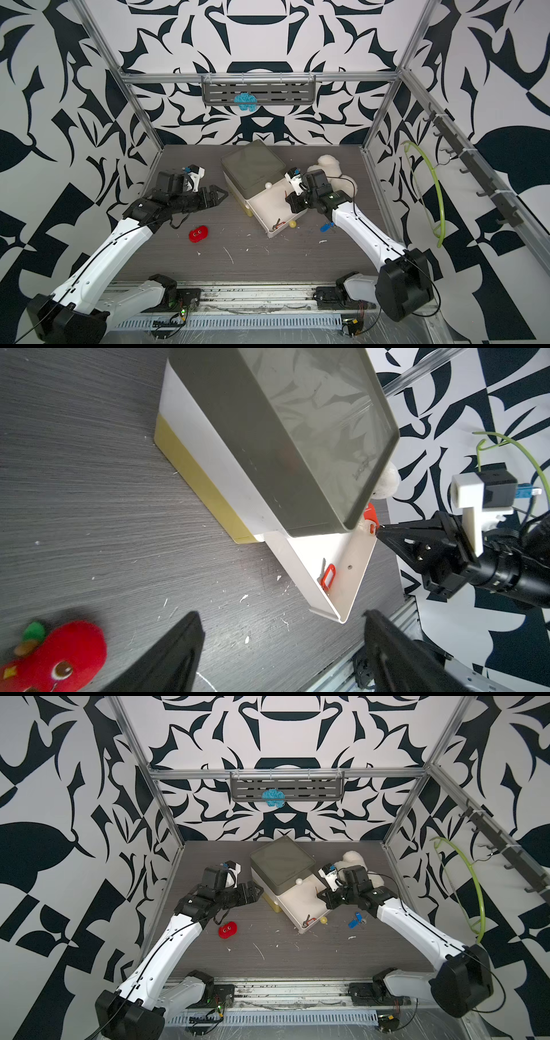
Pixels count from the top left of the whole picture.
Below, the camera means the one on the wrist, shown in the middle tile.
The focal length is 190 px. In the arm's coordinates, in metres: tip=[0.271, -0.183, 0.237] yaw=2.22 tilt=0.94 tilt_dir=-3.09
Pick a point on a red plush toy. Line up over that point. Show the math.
Red plush toy: pixel (56, 654)
Where the gripper would land: (182, 587)
Error right in the image ≈ -0.104 m
Error up in the image ≈ -0.044 m
Image right, in the arm's axes = (cos(yaw), sin(yaw)) = (cos(2.22), sin(2.22)) = (-0.605, 0.797)
Image up, in the arm's axes = (-sin(yaw), cos(yaw)) = (-0.797, -0.605)
Move = error right × image right + error up × image up = -0.104 × (-0.605, 0.797) + (-0.044) × (-0.797, -0.605) = (0.098, -0.056) m
Goal = tip + move = (0.271, -0.183) + (0.098, -0.056) = (0.369, -0.239) m
Length of the move = √(0.098² + (-0.056)²) = 0.113 m
Already lined up (within 0.02 m)? 0.113 ≥ 0.02, so no
